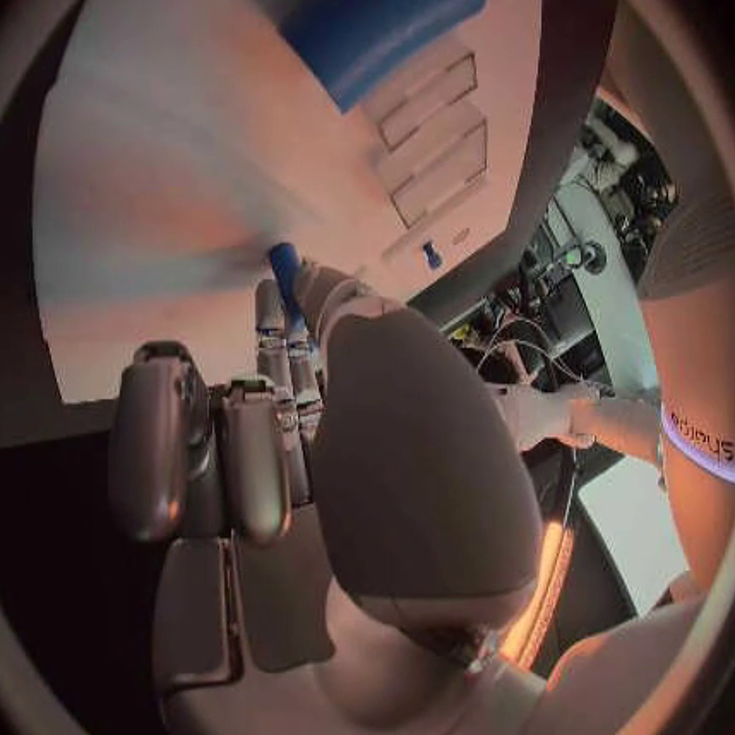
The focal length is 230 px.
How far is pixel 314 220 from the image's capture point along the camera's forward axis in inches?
5.01

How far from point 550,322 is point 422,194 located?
153.1 cm

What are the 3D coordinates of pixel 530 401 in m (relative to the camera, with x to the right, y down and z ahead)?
(0.323, 0.055, 0.392)

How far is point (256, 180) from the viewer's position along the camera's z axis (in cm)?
8.5

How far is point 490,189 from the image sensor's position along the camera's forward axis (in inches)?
7.21

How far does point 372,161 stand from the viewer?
110 millimetres

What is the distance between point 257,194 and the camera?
0.092 meters

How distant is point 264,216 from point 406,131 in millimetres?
81

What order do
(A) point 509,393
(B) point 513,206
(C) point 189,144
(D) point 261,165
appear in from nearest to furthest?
(C) point 189,144
(D) point 261,165
(B) point 513,206
(A) point 509,393

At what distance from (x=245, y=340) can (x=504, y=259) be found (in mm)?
501

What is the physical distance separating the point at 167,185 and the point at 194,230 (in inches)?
1.02

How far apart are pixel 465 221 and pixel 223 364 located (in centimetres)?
27.8

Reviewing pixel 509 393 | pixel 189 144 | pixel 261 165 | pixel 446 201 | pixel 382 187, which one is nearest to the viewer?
pixel 189 144

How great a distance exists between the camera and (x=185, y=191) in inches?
2.63

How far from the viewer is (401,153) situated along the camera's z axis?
0.097 metres

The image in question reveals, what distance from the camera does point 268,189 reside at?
0.304 feet

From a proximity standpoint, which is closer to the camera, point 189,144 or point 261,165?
point 189,144

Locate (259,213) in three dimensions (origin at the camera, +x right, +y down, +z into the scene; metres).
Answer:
(-0.056, -0.065, 0.101)

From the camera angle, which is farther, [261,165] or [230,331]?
[230,331]

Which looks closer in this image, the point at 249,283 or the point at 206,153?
the point at 206,153

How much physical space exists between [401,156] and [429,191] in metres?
0.035

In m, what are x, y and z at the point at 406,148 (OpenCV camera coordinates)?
(0.022, -0.089, 0.096)

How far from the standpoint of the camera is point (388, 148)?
9.4cm
